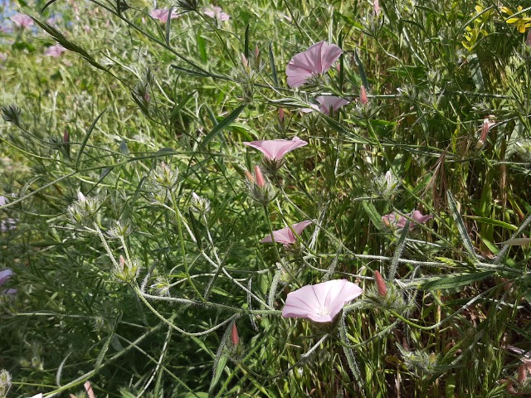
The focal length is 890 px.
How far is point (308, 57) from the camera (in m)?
0.47
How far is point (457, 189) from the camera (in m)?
0.54
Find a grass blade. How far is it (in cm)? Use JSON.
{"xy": [460, 225], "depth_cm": 43.4}
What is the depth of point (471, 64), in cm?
55.7
